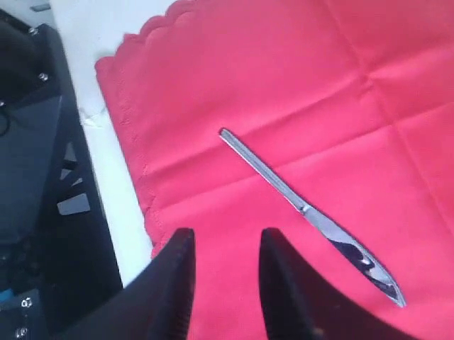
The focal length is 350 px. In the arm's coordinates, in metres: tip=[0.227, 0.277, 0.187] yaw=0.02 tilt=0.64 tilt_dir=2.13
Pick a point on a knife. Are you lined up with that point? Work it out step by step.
Knife: pixel (350, 248)
Going straight down, the gripper lands at: (305, 235)
Offset right in the image ~ 0.036 m
Offset up in the image ~ -0.009 m
Image right, in the arm's axes = (cos(yaw), sin(yaw)) = (cos(0.02), sin(0.02)) = (1.000, 0.020)
Image up, in the arm's axes = (-sin(yaw), cos(yaw)) = (-0.020, 1.000)
Move = offset right * image right + offset up * image up = 0.036 * (1.000, 0.020) + (-0.009) * (-0.020, 1.000) = (0.036, -0.008) m
New position = tip + move = (0.227, 0.277) + (0.036, -0.008) = (0.263, 0.269) m
Distance to move = sqrt(0.036**2 + (-0.008)**2) = 0.037 m
Lined up (within 0.02 m)? 0.037 >= 0.02, so no
